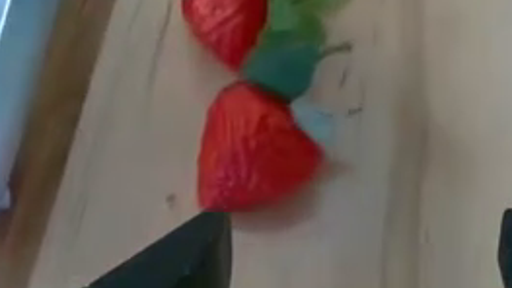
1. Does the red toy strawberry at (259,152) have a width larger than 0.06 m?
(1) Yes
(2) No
2
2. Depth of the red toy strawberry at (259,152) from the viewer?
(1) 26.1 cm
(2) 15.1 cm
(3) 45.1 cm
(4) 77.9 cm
2
